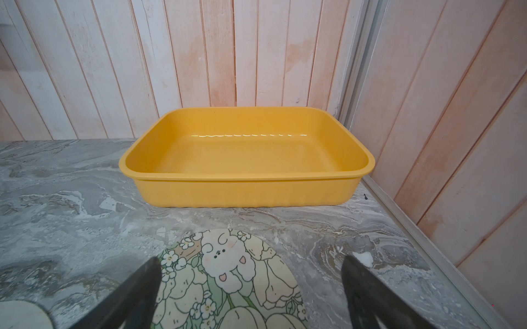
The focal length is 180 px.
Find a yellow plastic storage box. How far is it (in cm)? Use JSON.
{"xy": [213, 156], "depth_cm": 38.7}
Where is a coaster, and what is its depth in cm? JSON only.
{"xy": [229, 284], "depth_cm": 19.4}
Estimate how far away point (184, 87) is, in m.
0.45
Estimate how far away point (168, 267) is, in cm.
20.9
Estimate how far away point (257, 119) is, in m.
0.43
